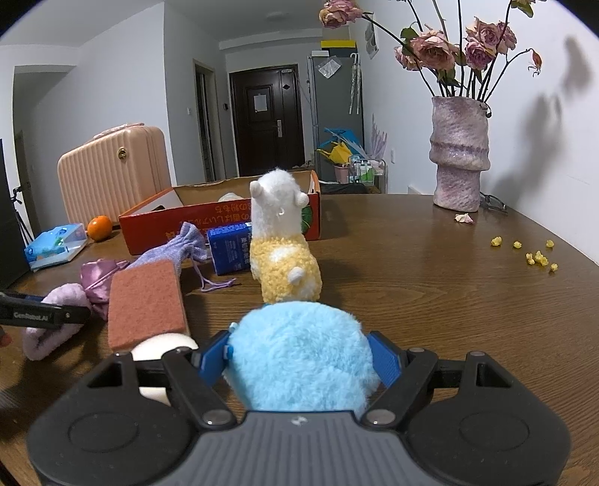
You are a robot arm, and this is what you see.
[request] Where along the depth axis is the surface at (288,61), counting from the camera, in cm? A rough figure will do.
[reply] Approx. 370 centimeters
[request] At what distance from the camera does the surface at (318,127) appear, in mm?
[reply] Approx. 2708 millimeters
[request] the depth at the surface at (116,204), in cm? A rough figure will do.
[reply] Approx. 54 centimeters
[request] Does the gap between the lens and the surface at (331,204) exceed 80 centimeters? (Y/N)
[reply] N
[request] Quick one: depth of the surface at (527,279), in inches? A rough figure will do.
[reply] Approx. 10 inches
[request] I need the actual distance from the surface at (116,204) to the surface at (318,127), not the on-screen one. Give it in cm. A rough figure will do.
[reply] Approx. 263 centimeters
